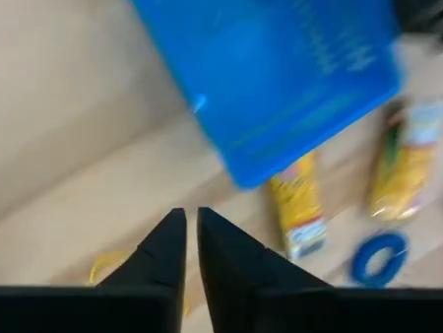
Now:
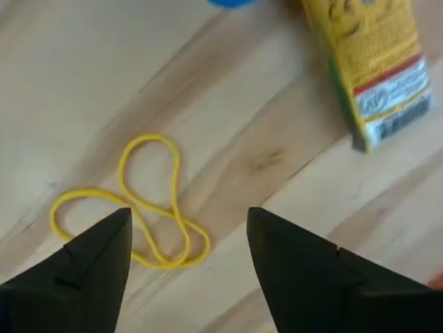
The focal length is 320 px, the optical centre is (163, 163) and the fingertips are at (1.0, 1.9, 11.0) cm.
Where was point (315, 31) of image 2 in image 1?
[271, 193]
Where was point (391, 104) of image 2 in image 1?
[304, 240]
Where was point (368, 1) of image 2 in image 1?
[298, 185]
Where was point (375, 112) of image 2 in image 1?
[296, 243]
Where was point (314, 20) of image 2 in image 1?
[272, 189]
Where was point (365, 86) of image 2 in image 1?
[292, 227]
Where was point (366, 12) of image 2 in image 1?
[297, 190]
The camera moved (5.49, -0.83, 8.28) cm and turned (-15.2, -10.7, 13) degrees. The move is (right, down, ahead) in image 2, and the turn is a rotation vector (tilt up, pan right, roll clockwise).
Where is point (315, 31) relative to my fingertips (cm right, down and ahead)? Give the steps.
Match in image 1: (271, 193)
Lens distortion: small
Corrected for the turn = (271, 193) rotated by (15.2, 10.7, -13) degrees = (340, 71)
Shift in y = 71 - 31 = 40 px
Pixels from centre = 71 - 163 = -92 px
Depth = (focal length * move down - pixels from centre * move ahead) / shift = (320 * (-0.83) - (-92) * 8.28) / 40 = (-265.6 - (-761.76)) / 40 = 496.16 / 40 = 12.4 cm
Right of the camera = (x - centre x) * depth / focal length = (315 - 163) * 12.4 / 320 = 5.9 cm
Down from the camera = (y - centre y) * depth / focal length = (31 - 163) * 12.4 / 320 = -5.1 cm
Offset = (right, down, depth) - fingertips = (5.9, -5.1, 12.4) - (1.0, 1.9, 11.0) = (4.9, -7.0, 1.4) cm
Is that point where the fingertips would close? no
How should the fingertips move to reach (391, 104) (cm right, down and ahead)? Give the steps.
Match in image 1: (304, 240)
Lens distortion: small, but the shift is too small to rely on once the turn is undone
Depth: about 12.7 cm
Right of the camera: about 9.2 cm
Down from the camera: about -2.4 cm
Offset = (right, down, depth) - fingertips = (9.2, -2.4, 12.7) - (1.0, 1.9, 11.0) = (8.2, -4.3, 1.7) cm
Is that point where the fingertips would close? no
